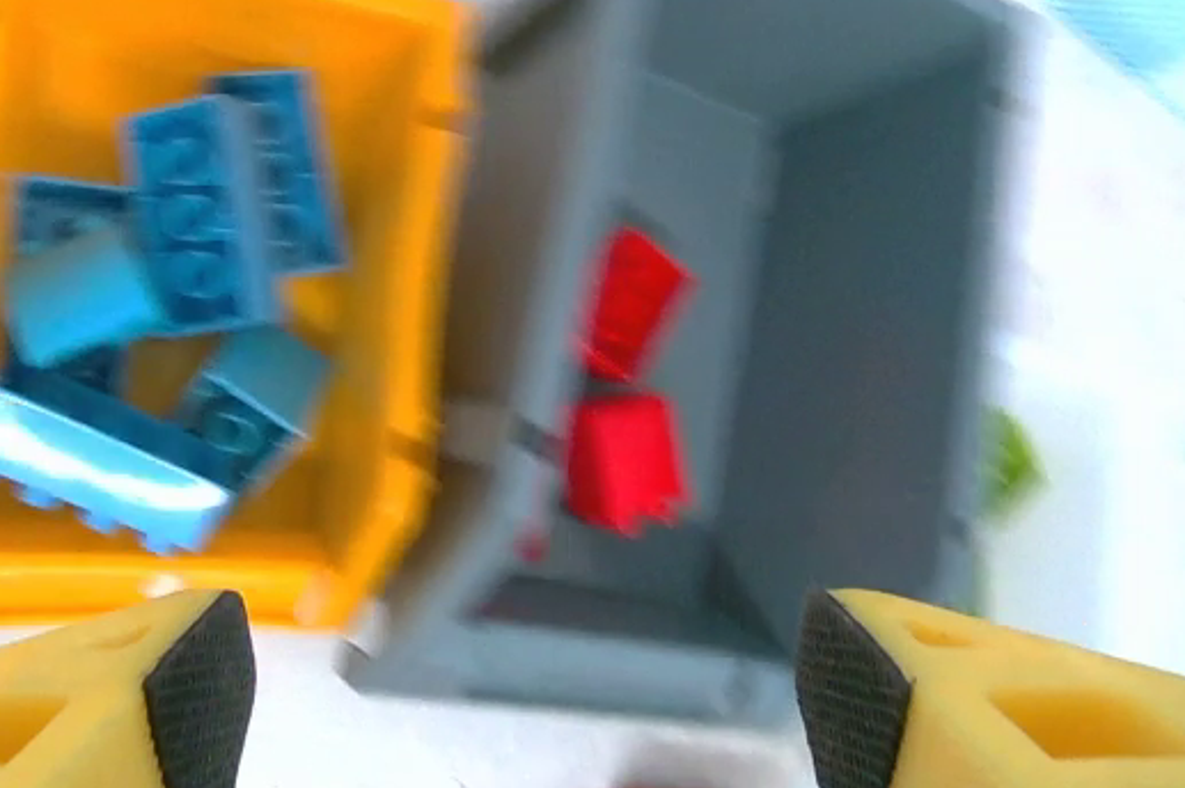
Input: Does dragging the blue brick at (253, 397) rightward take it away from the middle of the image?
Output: no
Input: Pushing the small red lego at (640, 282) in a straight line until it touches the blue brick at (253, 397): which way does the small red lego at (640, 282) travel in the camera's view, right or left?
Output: left
